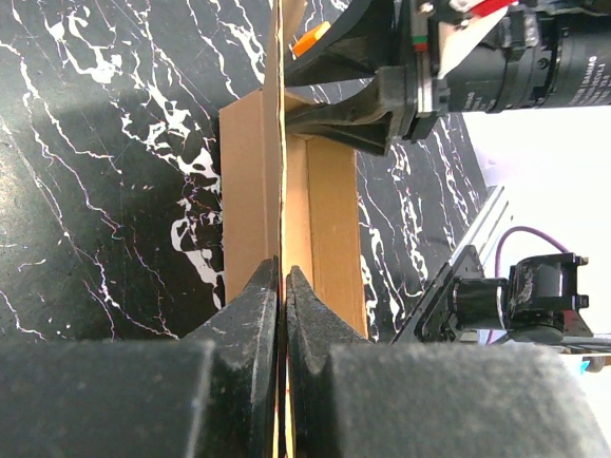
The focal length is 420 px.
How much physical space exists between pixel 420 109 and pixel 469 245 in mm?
430

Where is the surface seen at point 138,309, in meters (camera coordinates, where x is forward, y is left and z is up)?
(0.237, 0.097, -0.047)

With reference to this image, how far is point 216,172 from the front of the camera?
11.43 inches

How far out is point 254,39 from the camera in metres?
0.334

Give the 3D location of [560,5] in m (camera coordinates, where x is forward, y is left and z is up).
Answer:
(0.204, -0.125, 0.109)

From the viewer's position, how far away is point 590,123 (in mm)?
608

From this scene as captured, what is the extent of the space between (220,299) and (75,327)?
93 millimetres

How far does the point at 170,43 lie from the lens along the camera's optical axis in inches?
10.79

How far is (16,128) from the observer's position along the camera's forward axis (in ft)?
0.658

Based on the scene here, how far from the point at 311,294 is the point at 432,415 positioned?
8.0 centimetres

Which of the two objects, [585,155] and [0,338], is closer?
[0,338]

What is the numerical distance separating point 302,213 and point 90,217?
158mm

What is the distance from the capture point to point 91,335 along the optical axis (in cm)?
21.6

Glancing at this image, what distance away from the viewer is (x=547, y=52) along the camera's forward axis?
0.214 m

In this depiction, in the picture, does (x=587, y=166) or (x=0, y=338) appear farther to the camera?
(x=587, y=166)

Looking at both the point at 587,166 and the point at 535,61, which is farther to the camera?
the point at 587,166

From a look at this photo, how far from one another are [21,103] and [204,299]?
0.152 metres

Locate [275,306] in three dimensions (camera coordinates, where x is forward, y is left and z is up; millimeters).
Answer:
(108, 8, -20)

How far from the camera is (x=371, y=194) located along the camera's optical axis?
43.3cm

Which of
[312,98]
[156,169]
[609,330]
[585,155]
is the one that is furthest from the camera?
[585,155]

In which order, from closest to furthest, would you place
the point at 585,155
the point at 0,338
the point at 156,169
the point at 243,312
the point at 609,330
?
the point at 243,312, the point at 0,338, the point at 156,169, the point at 609,330, the point at 585,155

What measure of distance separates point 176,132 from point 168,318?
12.0 cm

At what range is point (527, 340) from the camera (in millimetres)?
458
